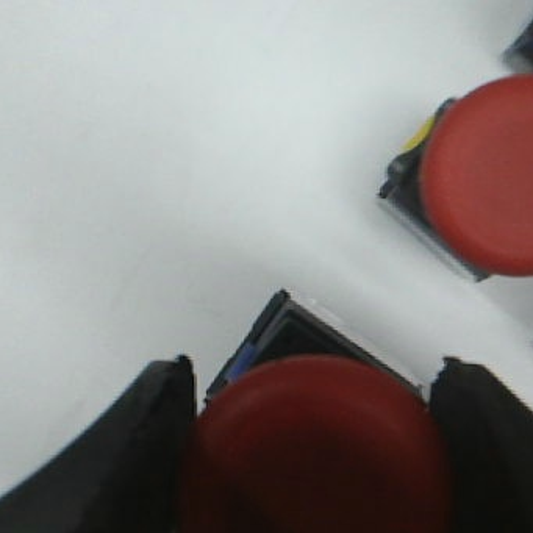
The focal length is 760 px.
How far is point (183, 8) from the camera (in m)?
0.218
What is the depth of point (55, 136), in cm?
21.8
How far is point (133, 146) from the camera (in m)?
0.218
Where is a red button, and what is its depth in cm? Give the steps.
Pixel: (522, 157)
Endpoints: (521, 75), (521, 274)
Apparent size = 274 − 75 = 199 px
True size ≈ 3.8 cm
Depth = focal length × true size / apparent size = 760 × 3.8 / 199 = 14.5 cm
